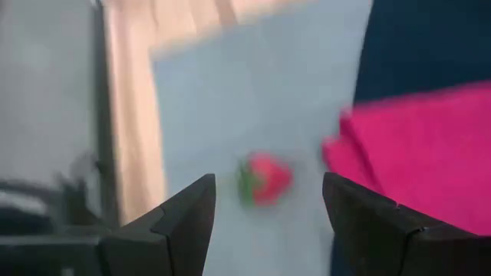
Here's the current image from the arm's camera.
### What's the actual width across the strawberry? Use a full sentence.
Side to side, the width of the strawberry is about 40mm.

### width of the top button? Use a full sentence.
I don't see the top button anywhere in the frame.

